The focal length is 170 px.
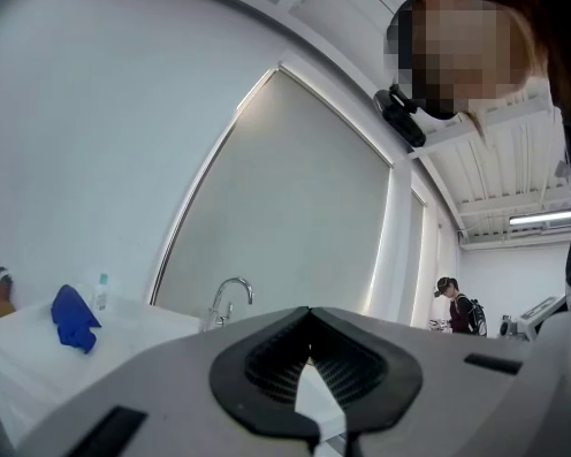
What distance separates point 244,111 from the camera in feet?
3.23

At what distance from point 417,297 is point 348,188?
181.5 centimetres

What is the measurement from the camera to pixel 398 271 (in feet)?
4.50

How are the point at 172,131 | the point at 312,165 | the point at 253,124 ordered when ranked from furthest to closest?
the point at 312,165 > the point at 253,124 > the point at 172,131

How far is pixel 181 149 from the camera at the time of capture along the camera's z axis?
0.65m

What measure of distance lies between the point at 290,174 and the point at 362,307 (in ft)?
4.03

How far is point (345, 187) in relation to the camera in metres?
1.34

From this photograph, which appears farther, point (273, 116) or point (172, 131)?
point (273, 116)

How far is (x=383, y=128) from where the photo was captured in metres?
1.46

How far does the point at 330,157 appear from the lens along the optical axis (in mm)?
1288

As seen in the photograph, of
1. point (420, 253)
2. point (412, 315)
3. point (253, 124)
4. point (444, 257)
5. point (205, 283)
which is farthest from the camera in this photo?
point (444, 257)

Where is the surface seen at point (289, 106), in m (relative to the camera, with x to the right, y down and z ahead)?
(0.011, -0.917, 1.148)

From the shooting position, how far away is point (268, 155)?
1034mm

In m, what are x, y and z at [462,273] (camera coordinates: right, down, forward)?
(3.951, 1.065, 2.718)

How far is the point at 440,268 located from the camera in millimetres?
2327

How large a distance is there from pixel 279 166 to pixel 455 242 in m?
3.98

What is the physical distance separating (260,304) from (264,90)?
141.6 cm

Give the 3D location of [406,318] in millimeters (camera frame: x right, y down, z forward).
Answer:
(1463, 1131, 1700)

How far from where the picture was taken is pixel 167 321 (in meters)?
0.53

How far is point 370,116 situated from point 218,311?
1.88 metres

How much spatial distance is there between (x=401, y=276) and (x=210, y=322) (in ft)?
5.17

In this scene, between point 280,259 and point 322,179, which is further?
point 322,179
